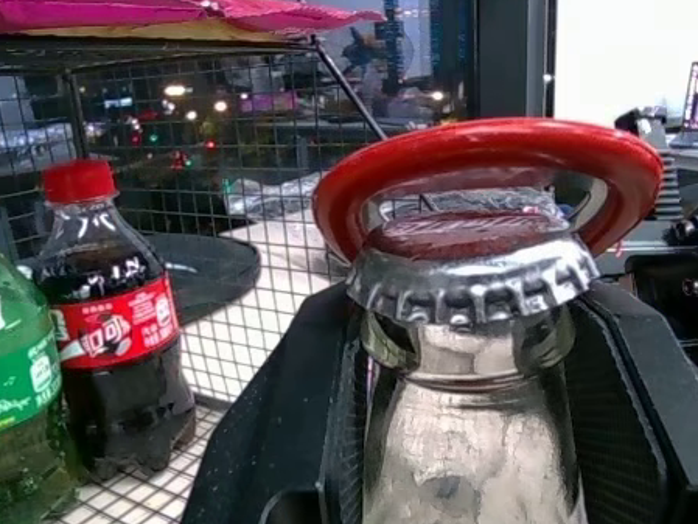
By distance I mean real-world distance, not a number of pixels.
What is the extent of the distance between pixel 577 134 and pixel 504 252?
0.02m

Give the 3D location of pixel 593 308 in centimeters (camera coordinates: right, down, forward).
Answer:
(3.1, 0.6, 7.6)

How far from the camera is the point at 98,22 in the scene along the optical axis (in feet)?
0.52

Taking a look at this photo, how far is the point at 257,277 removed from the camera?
0.56 metres

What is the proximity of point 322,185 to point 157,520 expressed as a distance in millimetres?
262

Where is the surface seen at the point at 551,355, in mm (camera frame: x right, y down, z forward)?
(24, 11, 73)

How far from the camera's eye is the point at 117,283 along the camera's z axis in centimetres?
29.1

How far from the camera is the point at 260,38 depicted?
0.783ft

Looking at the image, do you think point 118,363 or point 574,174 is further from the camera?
point 118,363

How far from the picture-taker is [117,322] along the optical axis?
290mm

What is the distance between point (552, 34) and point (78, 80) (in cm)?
107.5

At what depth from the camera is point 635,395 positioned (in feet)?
0.21

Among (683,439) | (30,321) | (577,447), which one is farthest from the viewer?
(30,321)

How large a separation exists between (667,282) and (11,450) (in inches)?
10.00

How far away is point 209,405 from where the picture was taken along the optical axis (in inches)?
14.91

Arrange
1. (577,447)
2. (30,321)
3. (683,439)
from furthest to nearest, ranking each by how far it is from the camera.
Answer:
(30,321), (577,447), (683,439)

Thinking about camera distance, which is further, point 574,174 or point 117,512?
point 117,512

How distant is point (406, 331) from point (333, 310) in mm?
15

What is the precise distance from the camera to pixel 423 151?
0.07 meters

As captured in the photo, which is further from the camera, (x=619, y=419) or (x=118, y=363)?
(x=118, y=363)

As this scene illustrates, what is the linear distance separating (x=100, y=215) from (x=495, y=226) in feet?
0.85

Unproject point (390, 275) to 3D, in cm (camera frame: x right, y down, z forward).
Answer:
(0.5, 0.2, 7.2)

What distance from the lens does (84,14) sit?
153mm
